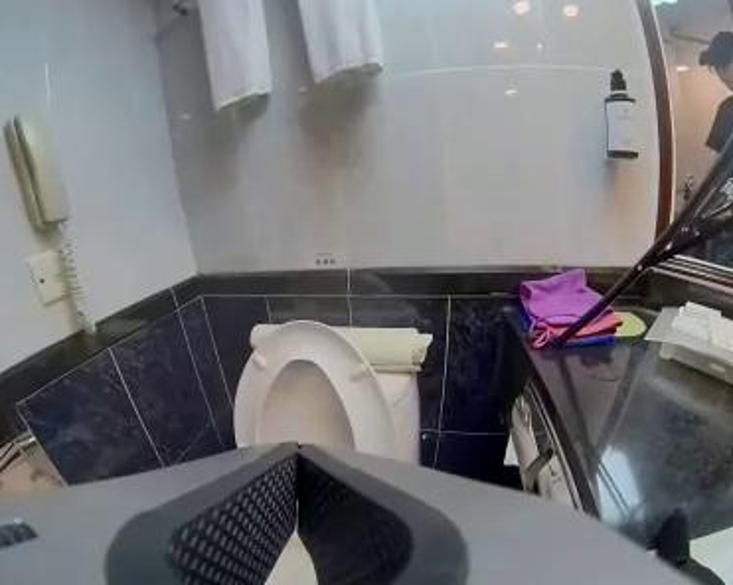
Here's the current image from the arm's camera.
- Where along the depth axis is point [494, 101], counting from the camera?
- 52.9 centimeters
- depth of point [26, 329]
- 31.2 centimeters
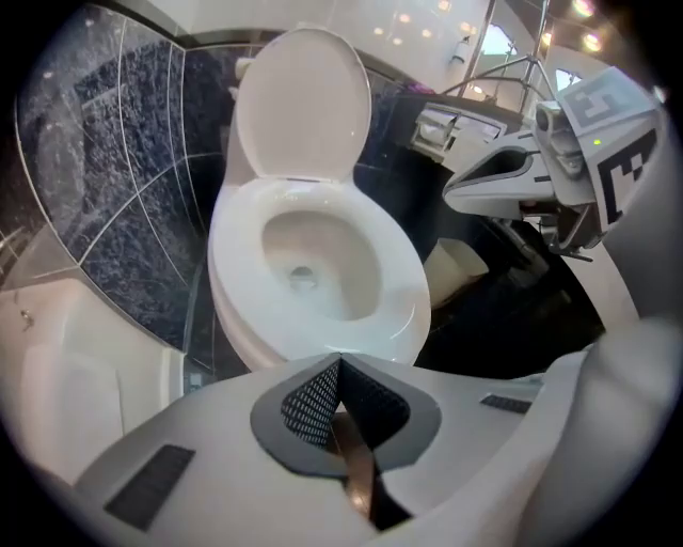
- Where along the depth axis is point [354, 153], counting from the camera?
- 41.5 centimeters
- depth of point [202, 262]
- 62.3 centimeters
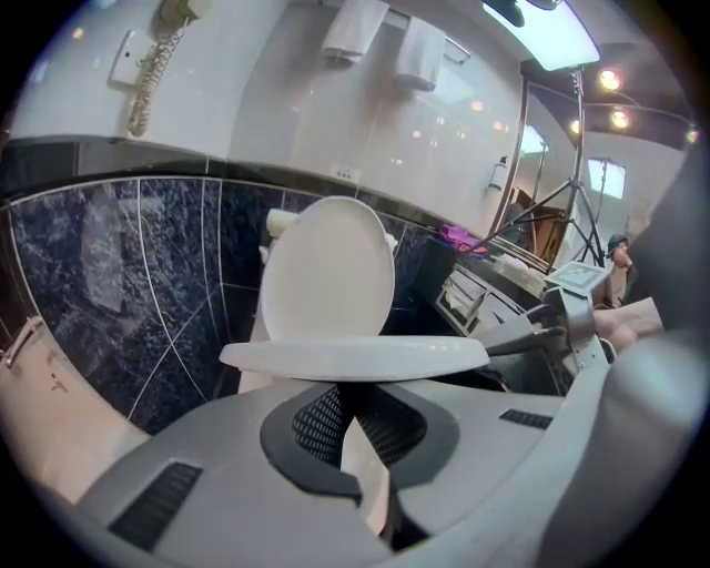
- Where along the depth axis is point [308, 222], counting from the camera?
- 37.9 centimeters
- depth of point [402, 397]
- 6.8 centimeters
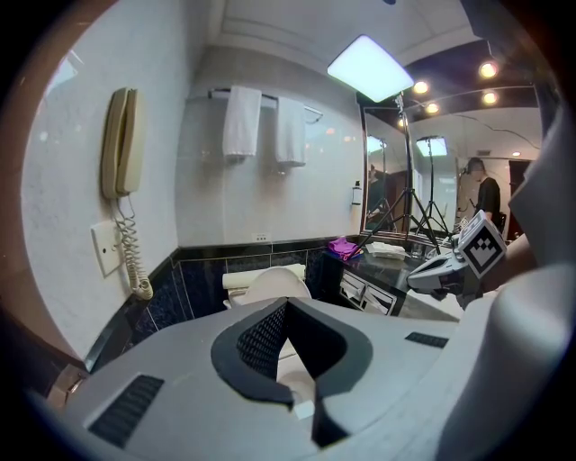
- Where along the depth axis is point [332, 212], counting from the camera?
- 84.3 centimeters
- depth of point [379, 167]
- 100.3 centimeters
